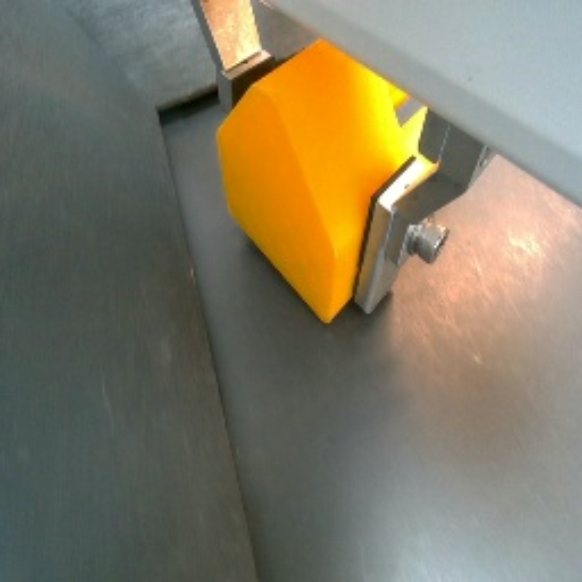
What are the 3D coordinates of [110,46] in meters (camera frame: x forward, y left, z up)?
(0.202, 0.099, 0.106)

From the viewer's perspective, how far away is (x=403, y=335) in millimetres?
132

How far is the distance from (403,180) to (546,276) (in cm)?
7.3

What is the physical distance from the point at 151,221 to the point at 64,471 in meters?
0.087

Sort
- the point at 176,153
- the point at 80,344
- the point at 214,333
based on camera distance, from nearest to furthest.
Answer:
the point at 80,344
the point at 214,333
the point at 176,153

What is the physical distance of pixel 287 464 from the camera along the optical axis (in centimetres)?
11.4

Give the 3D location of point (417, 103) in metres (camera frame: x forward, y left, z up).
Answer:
(0.206, -0.078, 0.083)

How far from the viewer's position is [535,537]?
98 millimetres

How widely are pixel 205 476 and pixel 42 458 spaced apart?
0.133ft

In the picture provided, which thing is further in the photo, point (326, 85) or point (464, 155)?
point (326, 85)

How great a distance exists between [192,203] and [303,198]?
0.264 ft

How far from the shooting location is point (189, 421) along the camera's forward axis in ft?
0.345

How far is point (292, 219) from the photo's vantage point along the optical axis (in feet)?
0.421

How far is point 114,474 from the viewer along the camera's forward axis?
0.082m

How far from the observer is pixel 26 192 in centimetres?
10.7

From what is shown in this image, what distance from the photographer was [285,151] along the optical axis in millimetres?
117

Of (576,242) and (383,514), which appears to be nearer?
(383,514)

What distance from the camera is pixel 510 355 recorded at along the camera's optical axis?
124 mm

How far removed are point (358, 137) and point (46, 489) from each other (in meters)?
0.113

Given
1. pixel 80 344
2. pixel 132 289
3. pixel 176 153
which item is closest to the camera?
pixel 80 344

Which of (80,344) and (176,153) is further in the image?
(176,153)

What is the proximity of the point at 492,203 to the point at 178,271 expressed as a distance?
0.455 ft

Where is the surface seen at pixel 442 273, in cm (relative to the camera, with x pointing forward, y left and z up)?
(14.3, -6.4, 0.6)
